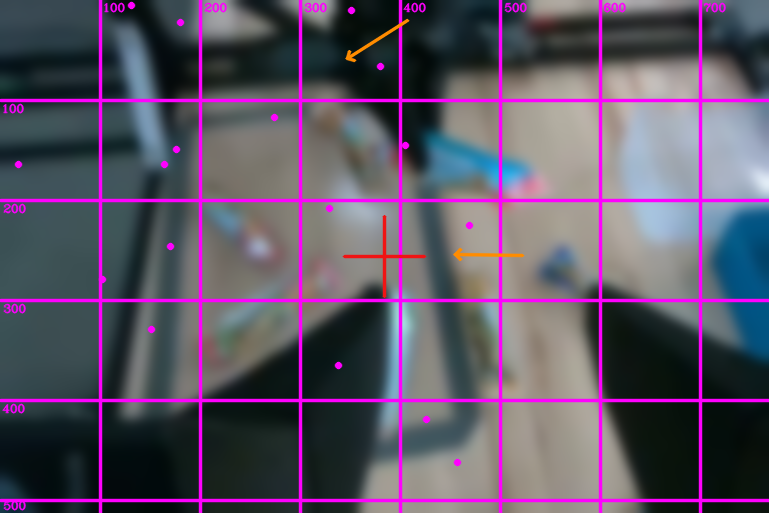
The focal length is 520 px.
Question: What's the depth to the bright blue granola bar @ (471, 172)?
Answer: 28.4 centimeters

